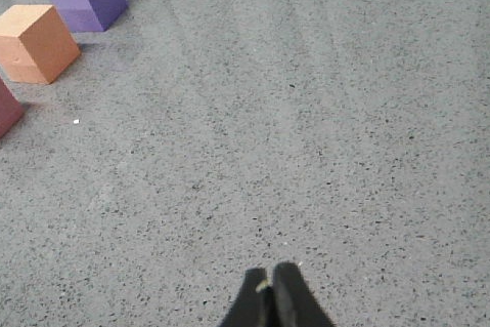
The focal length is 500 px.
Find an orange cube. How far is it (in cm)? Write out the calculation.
Pixel: (29, 39)
Edge pixels: (7, 9), (57, 77)
Size in pixels = sqrt((57 - 7)^2 + (77 - 9)^2) = 84 px
Real size: about 8.8 cm
Distance from the camera = focal length * real size / size in pixels = 500 * 8.8 / 84 = 52.4 cm
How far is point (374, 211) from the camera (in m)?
0.339
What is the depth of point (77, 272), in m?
0.360
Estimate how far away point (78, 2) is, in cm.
59.5
